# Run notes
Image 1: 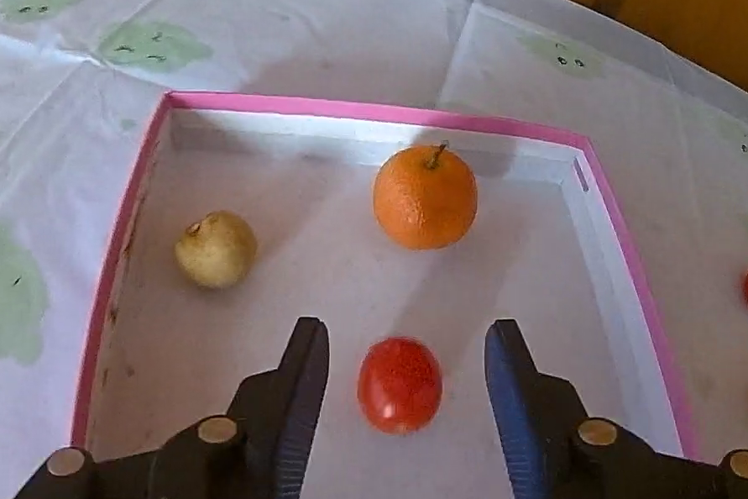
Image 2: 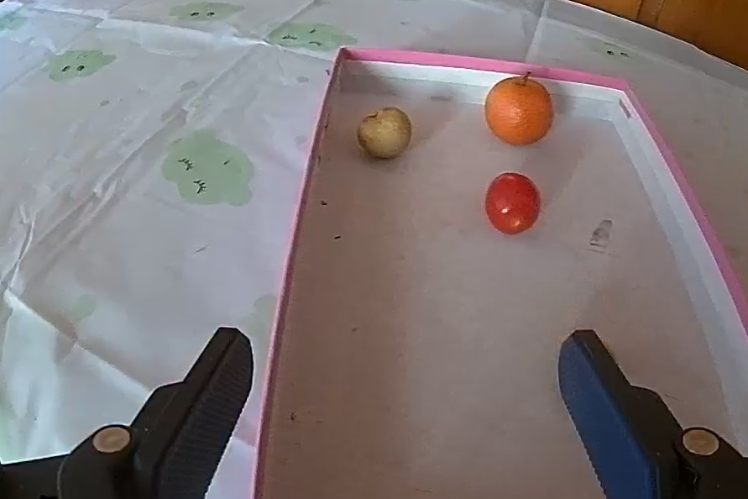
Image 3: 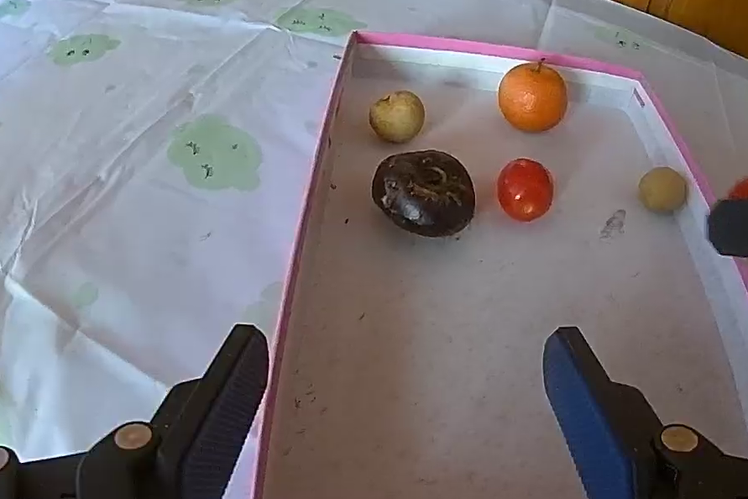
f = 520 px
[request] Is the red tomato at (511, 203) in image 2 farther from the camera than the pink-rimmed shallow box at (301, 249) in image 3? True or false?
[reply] True.
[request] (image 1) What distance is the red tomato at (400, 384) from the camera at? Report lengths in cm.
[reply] 14.2
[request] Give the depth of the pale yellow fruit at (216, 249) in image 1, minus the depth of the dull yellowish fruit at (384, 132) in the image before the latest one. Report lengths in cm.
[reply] -9.8
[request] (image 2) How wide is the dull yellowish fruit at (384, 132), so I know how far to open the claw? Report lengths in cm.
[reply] 2.8
